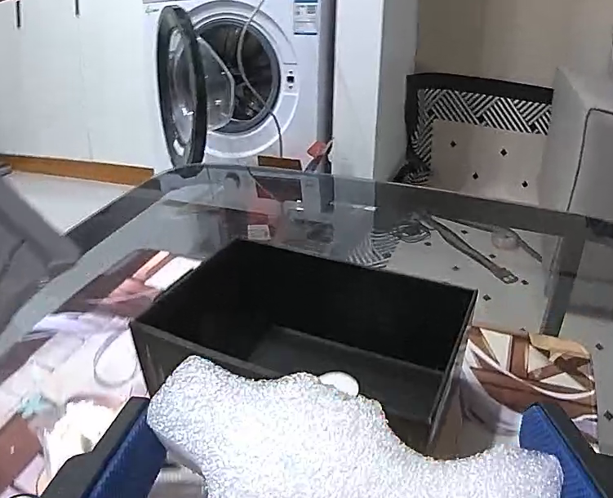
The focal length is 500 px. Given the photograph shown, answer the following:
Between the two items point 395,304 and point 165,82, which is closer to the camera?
point 395,304

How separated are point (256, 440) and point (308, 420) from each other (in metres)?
0.012

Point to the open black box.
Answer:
[313,331]

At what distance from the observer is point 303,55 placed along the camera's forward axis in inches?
51.00

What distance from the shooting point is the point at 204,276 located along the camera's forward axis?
13.00 inches

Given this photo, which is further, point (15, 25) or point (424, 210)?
point (15, 25)

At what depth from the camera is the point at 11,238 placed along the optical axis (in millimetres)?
170

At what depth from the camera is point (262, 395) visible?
109 mm

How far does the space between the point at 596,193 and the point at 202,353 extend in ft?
3.294

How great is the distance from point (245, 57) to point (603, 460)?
1419mm

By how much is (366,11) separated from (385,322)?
1.117 metres

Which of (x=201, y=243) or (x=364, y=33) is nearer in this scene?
(x=201, y=243)

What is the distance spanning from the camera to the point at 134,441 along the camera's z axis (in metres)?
0.097

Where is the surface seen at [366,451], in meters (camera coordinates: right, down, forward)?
(0.012, 0.040, 0.093)

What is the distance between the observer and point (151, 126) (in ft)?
5.297

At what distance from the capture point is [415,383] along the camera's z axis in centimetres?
32.2

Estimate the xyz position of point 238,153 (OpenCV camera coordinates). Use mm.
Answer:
(-204, -286, 1472)

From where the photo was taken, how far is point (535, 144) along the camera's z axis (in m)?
1.673
